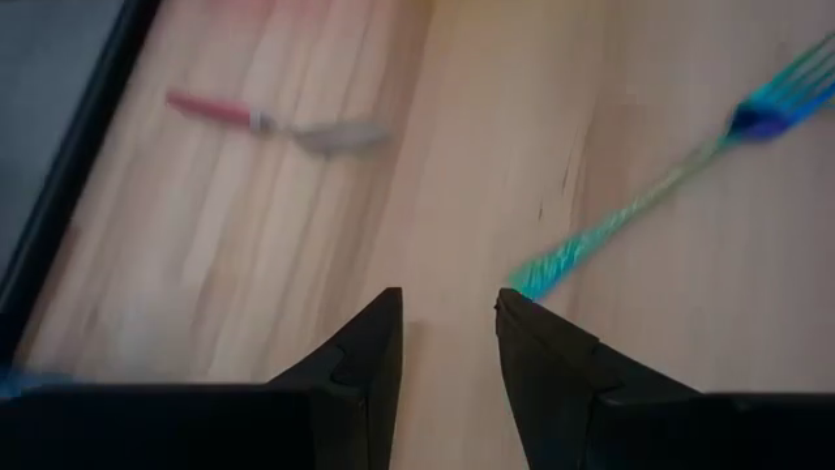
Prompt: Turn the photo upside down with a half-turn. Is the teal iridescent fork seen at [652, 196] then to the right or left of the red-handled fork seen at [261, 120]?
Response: left

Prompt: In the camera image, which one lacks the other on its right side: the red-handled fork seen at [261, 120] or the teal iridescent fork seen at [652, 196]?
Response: the teal iridescent fork

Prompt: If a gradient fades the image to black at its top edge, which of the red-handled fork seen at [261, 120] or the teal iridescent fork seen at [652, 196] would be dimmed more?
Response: the red-handled fork

